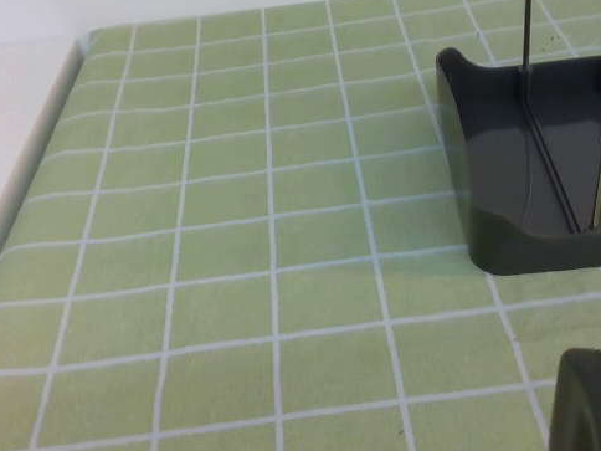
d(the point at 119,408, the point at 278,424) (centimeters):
7
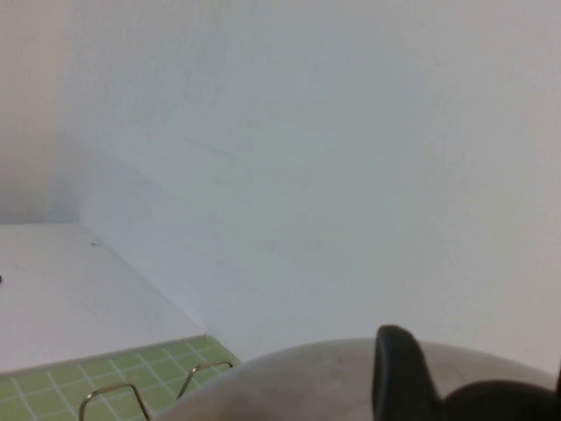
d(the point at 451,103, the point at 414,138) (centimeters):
4
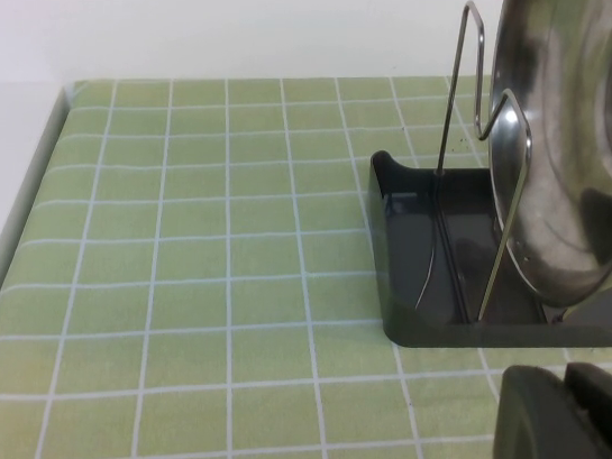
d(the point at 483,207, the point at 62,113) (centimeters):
36
